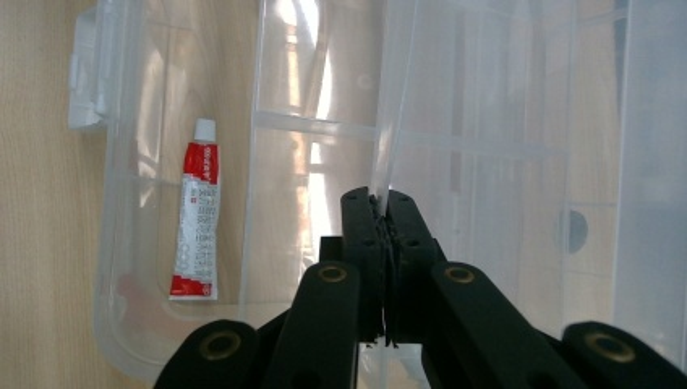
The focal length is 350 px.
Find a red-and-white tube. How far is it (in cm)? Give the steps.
Position in the image: (196, 219)
Edge pixels: (192, 299), (199, 118)
Apparent span = sqrt((199 - 192)^2 + (299 - 118)^2) = 181 px
True span ≈ 13.6 cm
Distance = focal length * true span / apparent span = 350 * 13.6 / 181 = 26.3 cm
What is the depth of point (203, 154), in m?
0.264
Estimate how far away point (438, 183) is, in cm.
30.3
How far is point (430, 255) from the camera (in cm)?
7.9
